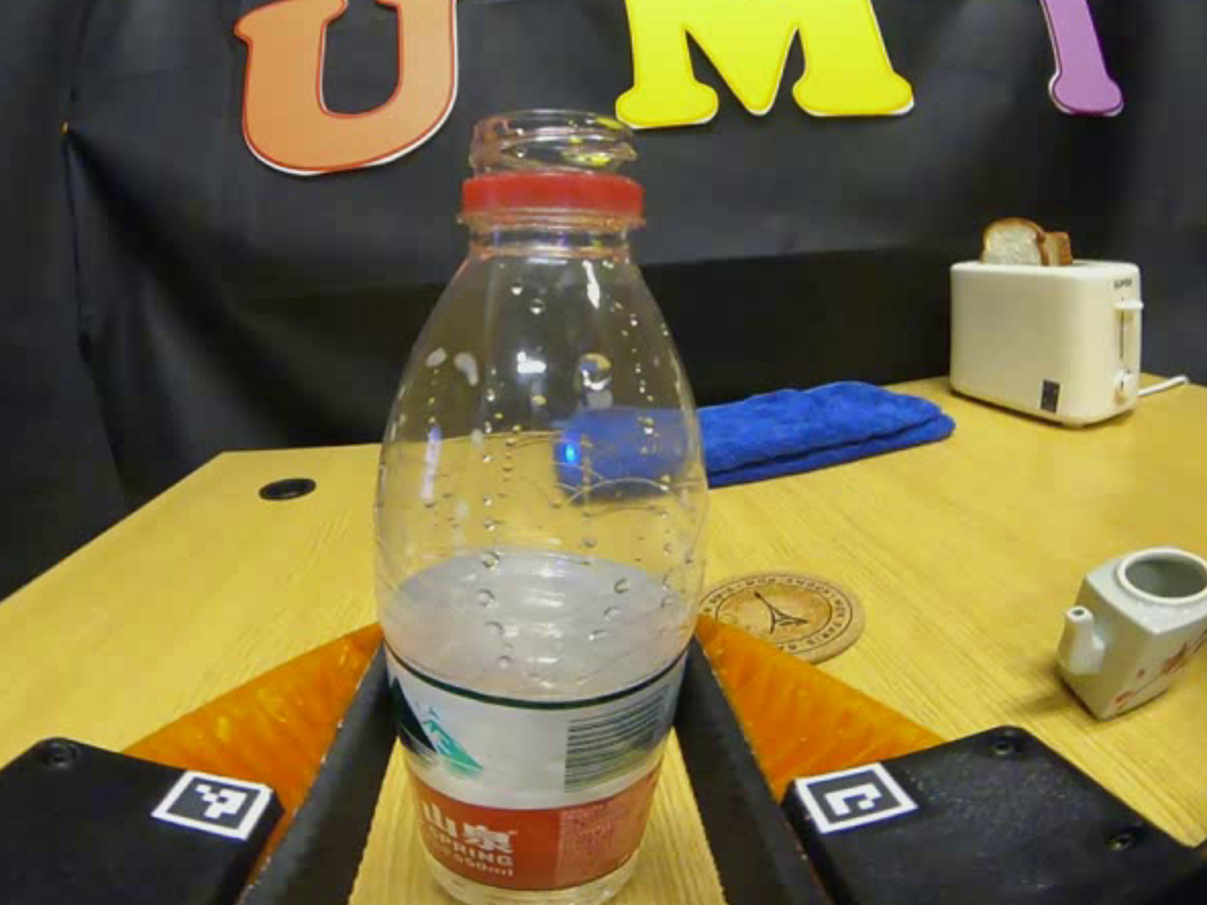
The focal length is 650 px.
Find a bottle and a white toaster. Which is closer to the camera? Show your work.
Bottle: at (543, 492), depth ≈ 9.3 cm
White toaster: at (1042, 318), depth ≈ 44.8 cm
Compare the depths: 9.3 < 44.8
Answer: bottle
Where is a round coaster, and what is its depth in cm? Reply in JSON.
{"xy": [788, 608], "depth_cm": 26.0}
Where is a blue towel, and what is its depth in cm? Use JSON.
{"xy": [824, 424], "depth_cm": 45.2}
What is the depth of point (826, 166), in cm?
57.3
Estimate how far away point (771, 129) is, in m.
0.573
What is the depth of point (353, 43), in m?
0.594
